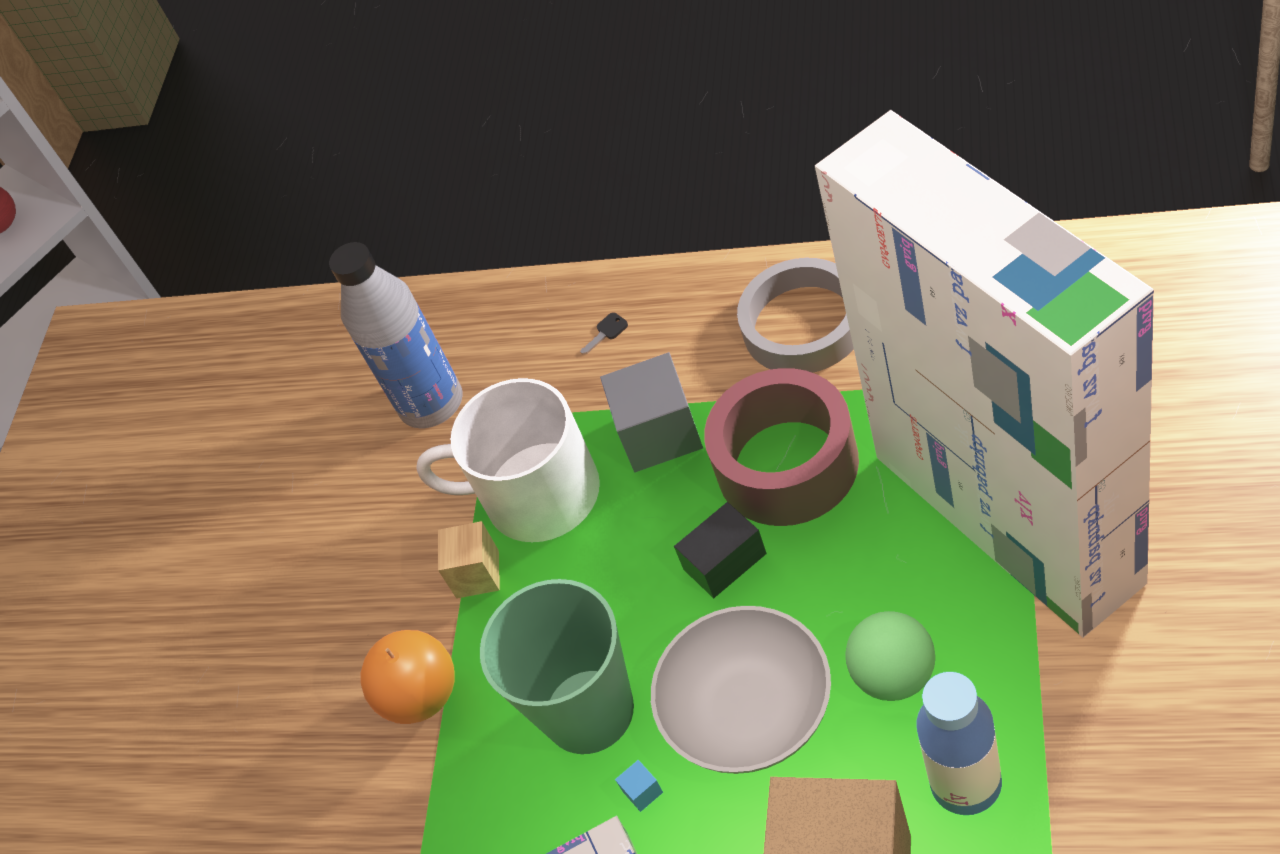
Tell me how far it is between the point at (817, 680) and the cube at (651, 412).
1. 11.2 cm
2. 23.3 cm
2
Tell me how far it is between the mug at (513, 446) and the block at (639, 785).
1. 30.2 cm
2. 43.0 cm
1
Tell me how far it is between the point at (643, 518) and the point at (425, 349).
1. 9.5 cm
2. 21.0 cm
2
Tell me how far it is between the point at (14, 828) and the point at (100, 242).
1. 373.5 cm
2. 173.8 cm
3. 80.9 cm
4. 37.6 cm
2
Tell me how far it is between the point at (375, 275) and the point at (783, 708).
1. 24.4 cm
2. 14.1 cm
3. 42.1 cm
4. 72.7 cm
3
